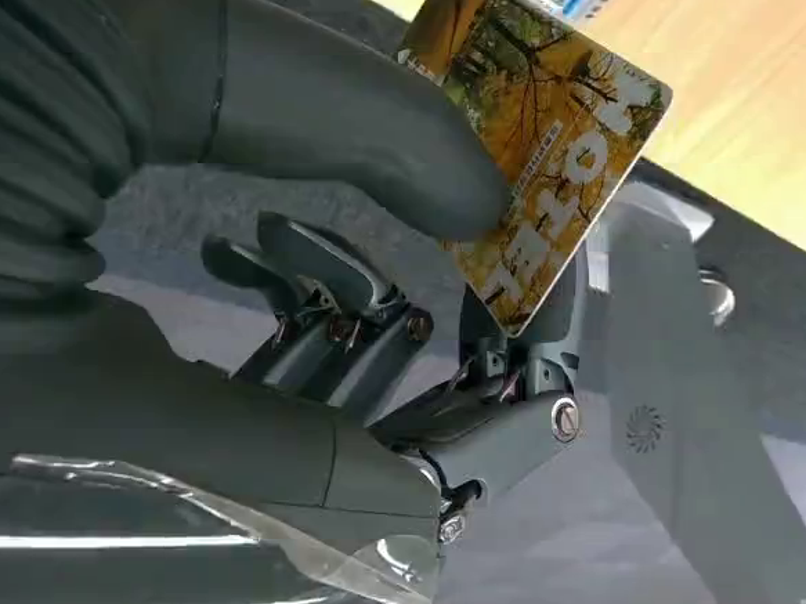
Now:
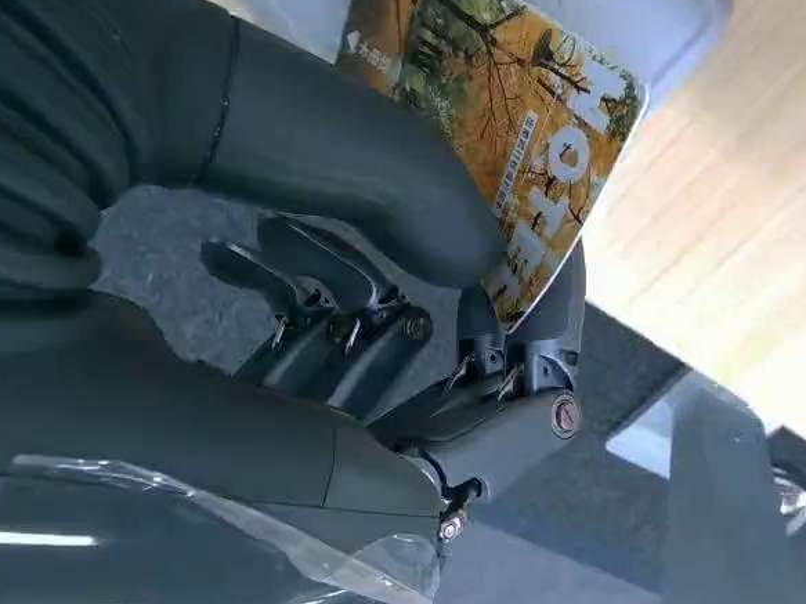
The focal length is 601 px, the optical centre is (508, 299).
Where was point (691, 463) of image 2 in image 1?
[627, 273]
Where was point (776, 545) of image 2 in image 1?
[704, 333]
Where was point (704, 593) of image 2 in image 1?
[645, 380]
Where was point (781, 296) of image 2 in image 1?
[696, 69]
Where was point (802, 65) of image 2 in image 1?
out of view
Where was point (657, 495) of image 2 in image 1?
[598, 309]
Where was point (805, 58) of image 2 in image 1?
out of view
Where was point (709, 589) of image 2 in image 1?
[649, 376]
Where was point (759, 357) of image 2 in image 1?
[680, 129]
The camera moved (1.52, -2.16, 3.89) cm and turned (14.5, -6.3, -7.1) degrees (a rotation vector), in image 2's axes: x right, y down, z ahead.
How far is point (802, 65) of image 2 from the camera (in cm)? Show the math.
Match in image 1: out of view, so can't triangulate
Estimated depth ≈ 19.6 cm
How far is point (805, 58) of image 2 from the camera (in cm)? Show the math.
Match in image 1: out of view, so can't triangulate
Estimated depth ≈ 19.5 cm
